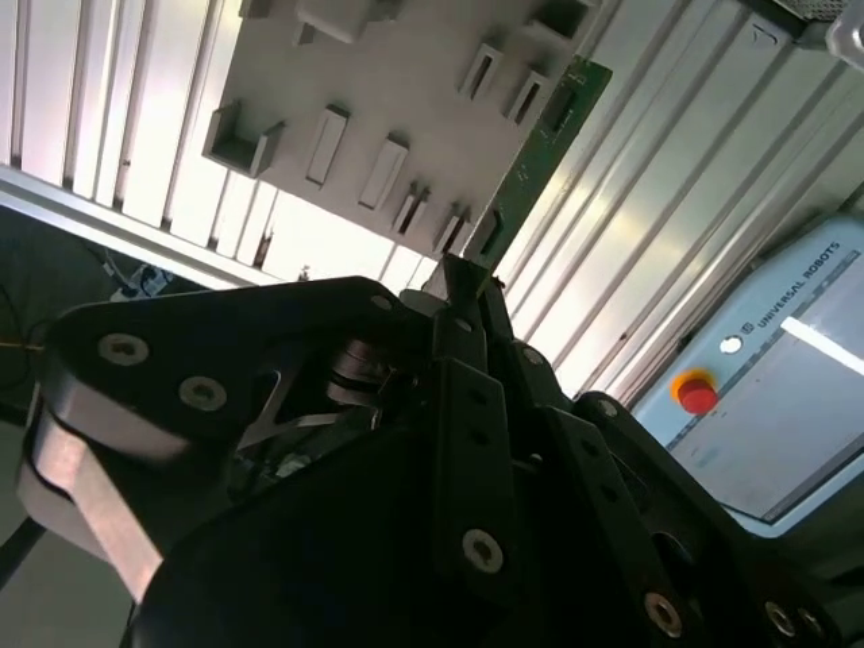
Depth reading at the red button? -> 17.3 in
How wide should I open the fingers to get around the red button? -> 1.2 in
